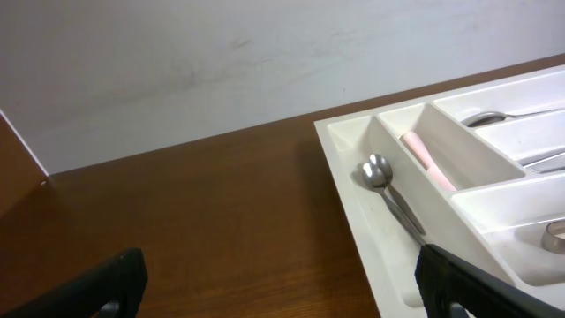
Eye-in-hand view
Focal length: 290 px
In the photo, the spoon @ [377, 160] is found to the right of the gripper.
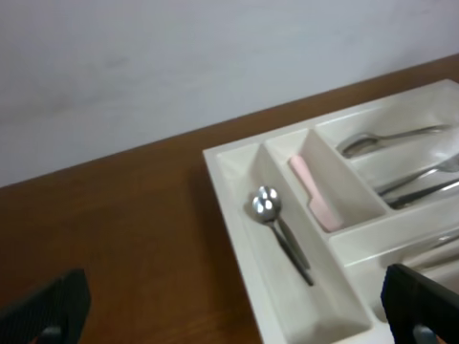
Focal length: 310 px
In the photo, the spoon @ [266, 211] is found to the right of the gripper.
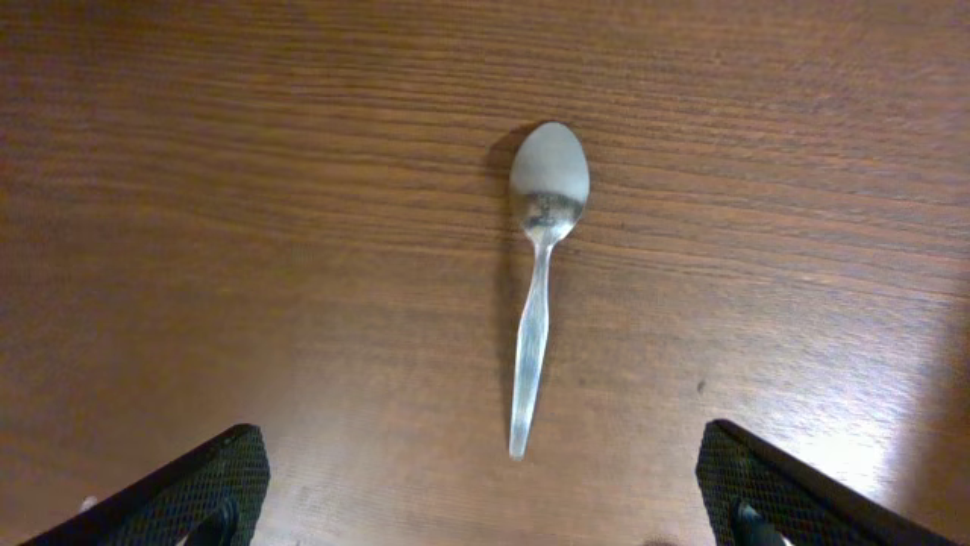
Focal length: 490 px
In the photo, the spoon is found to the right of the gripper.
